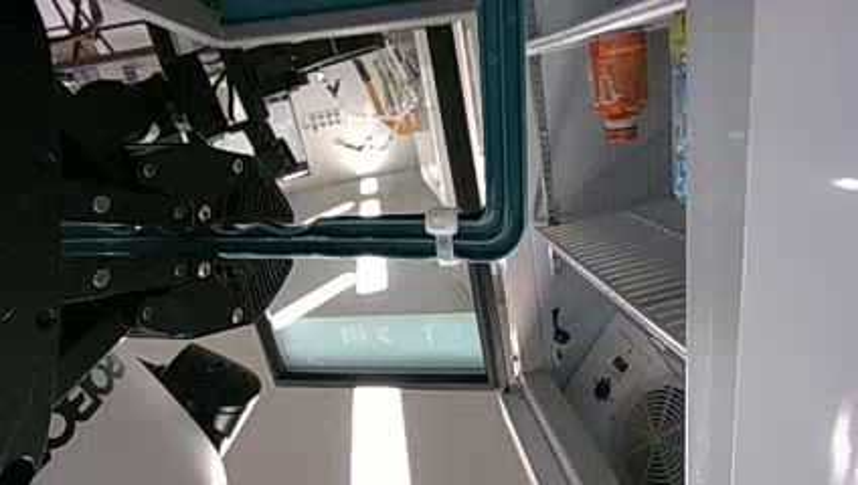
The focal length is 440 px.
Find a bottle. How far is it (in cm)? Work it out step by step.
Location: (618, 49)
Edge pixels: (591, 85), (646, 85)
Size in the image = 646 - 591 = 55 px
True size ≈ 6.2 cm
Depth = focal length · true size / size in the image = 440 · 6.2 / 55 = 49.6 cm
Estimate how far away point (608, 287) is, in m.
0.497
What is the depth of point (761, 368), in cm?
23.5
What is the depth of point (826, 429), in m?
0.227
